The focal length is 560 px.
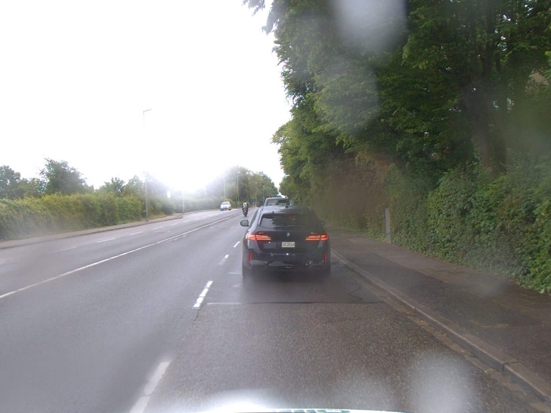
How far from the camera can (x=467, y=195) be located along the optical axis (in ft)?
37.4

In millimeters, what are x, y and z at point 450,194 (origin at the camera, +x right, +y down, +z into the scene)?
(3996, -258, 12663)

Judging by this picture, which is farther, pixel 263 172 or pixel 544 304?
pixel 263 172

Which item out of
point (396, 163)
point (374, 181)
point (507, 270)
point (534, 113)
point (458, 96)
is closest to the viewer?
point (534, 113)

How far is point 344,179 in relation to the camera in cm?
2929

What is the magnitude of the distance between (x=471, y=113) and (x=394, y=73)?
2095 millimetres

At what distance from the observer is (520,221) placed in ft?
30.9

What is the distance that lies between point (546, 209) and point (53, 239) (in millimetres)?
24983

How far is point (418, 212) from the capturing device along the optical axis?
15190mm

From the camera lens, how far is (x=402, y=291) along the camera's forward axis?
9259mm

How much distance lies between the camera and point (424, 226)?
49.0 feet

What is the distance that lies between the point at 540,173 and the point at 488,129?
612 cm

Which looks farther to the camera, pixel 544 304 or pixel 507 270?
pixel 507 270

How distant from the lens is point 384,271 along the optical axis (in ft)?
39.1

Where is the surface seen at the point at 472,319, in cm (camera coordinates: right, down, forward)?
(245, 134, 689)

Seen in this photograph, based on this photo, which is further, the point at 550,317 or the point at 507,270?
the point at 507,270

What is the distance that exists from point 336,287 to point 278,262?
3.96 ft

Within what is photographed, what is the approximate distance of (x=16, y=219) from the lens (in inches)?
1126

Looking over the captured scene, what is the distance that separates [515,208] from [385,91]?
3874 mm

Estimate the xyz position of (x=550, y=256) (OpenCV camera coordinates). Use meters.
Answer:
(4.16, 0.72, 8.43)

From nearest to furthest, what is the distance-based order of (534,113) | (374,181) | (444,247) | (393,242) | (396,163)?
(534,113) → (444,247) → (393,242) → (396,163) → (374,181)

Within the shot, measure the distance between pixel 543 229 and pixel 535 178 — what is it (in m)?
0.92

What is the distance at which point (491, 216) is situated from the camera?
10654 millimetres
